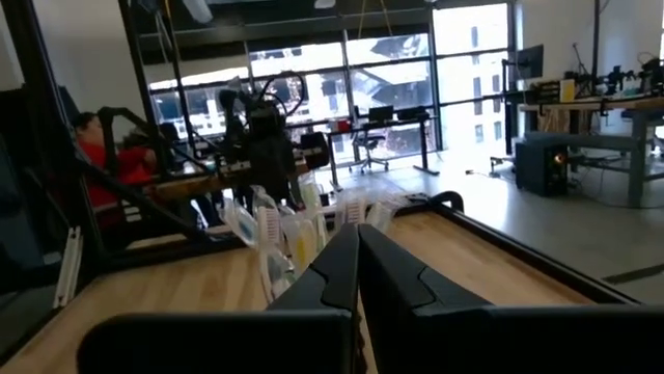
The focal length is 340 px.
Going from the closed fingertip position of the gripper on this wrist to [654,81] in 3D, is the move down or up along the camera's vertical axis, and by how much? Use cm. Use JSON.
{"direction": "up", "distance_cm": 82.8}

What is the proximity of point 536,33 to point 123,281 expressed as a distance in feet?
16.561

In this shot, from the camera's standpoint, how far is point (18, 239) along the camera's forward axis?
8.675 ft

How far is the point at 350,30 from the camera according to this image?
15.018 feet

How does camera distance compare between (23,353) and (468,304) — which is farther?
(23,353)

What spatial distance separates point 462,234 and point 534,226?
227.2 cm

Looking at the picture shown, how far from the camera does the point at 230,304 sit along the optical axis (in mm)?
499

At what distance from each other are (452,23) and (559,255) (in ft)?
12.285

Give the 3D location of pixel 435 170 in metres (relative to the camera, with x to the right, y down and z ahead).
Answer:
(1.339, -0.173, 4.305)

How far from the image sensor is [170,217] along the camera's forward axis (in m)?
0.678

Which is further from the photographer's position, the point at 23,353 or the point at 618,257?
the point at 618,257

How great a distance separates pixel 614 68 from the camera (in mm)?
3387

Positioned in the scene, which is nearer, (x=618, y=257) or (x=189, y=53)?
(x=618, y=257)

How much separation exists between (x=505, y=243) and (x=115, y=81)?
4178 millimetres

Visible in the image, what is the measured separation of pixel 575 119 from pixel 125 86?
15.370 ft

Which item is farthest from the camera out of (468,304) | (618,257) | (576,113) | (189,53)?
(189,53)

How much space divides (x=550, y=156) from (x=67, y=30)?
4.916m

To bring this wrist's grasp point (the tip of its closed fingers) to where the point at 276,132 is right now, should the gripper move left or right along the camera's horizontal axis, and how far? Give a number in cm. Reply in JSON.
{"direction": "left", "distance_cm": 9.7}

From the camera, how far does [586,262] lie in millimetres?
1975

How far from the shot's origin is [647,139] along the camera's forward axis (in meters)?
2.526

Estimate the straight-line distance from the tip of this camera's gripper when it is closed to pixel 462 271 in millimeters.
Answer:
450

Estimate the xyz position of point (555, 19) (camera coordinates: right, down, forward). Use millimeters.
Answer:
(2617, -1916, 3870)

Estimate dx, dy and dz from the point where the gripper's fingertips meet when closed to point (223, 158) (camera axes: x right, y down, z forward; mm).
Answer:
(-190, -62, 456)

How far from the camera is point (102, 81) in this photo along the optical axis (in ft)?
11.742

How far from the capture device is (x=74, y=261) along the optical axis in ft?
1.997

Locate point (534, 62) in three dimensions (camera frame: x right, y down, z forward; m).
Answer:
(2.241, -1.330, 3.658)

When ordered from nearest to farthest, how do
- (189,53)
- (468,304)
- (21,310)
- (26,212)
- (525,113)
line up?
(468,304), (21,310), (26,212), (525,113), (189,53)
